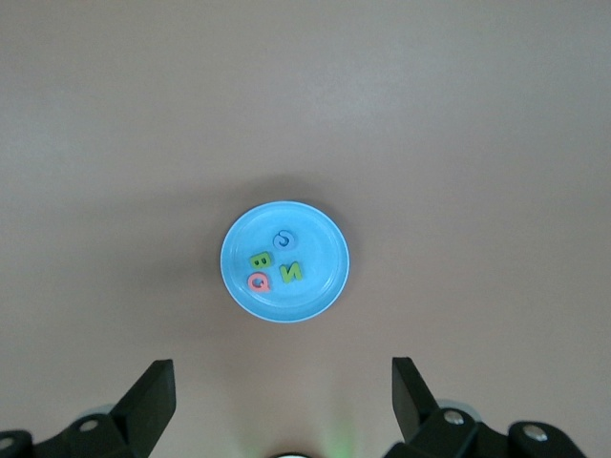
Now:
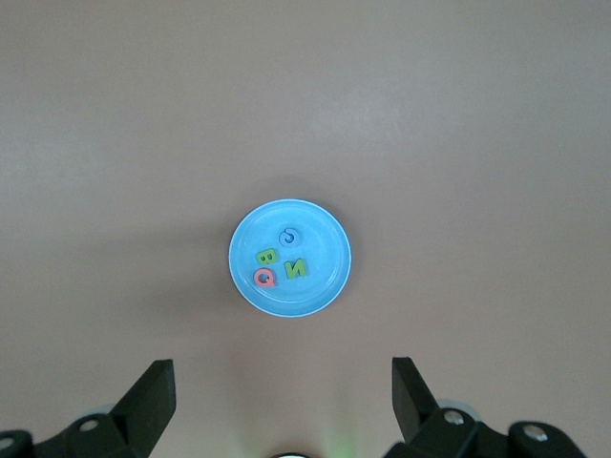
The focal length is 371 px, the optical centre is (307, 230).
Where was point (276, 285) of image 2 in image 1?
[271, 290]
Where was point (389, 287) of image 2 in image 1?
[390, 289]
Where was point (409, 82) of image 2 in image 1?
[411, 71]
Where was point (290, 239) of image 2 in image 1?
[285, 242]
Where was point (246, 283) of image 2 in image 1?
[240, 289]
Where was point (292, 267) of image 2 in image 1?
[287, 271]
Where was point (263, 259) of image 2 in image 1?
[256, 263]
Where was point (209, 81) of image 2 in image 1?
[192, 73]
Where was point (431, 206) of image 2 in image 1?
[433, 205]
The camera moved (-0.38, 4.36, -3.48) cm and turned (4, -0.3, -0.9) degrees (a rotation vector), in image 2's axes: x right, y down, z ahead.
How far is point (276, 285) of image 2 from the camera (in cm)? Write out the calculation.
Match in image 1: (271, 290)
Lens distortion: small
With the camera's turn undone = (271, 290) rotated by (-4, 0.3, 0.9) degrees = (271, 316)
Disparity in y = 316 - 285 = 31 px
Pixels from centre = 316 - 230 = 86 px
Depth = (focal length * move down - pixels from centre * move ahead) / disparity = (371 * 4.36 - 86 * (-3.48)) / 31 = (1617.56 - (-299.28)) / 31 = 1916.84 / 31 = 61.8 cm
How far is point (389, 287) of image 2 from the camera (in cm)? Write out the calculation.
Match in image 1: (390, 289)
Lens distortion: small
With the camera's turn undone = (390, 289) rotated by (-4, 0.3, 0.9) degrees = (392, 317)
Disparity in y = 317 - 287 = 30 px
Pixels from centre = 317 - 230 = 87 px
Depth = (focal length * move down - pixels from centre * move ahead) / disparity = (371 * 4.36 - 87 * (-3.48)) / 30 = (1617.56 - (-302.76)) / 30 = 1920.32 / 30 = 64.0 cm
